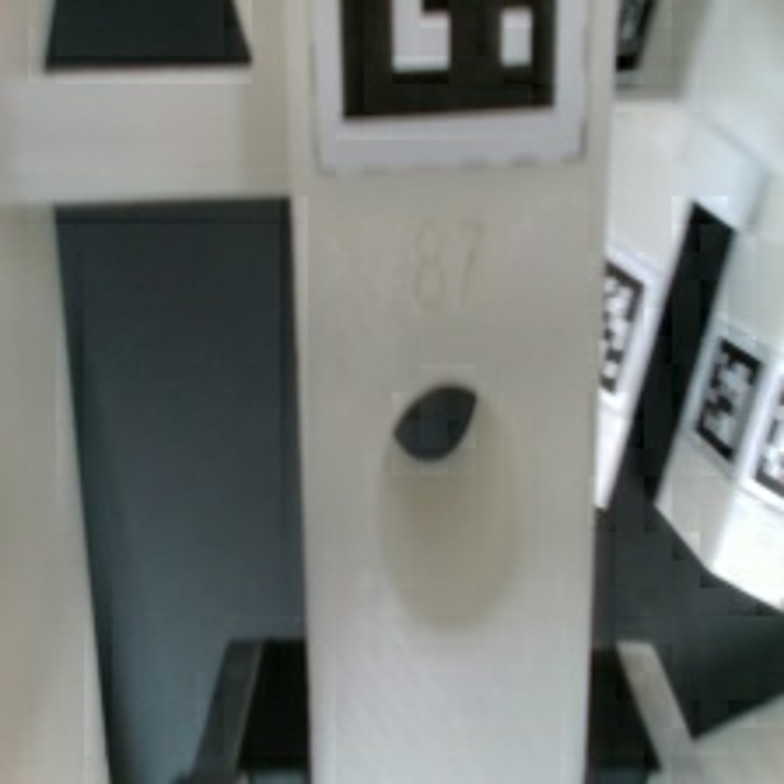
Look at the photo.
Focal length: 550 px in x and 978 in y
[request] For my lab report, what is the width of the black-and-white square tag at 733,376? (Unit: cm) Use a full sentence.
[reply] The physical width of the black-and-white square tag at 733,376 comes out to 1.6 cm.
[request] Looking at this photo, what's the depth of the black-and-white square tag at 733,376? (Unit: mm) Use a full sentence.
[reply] From where the picture was taken, the black-and-white square tag at 733,376 is about 182 mm away.
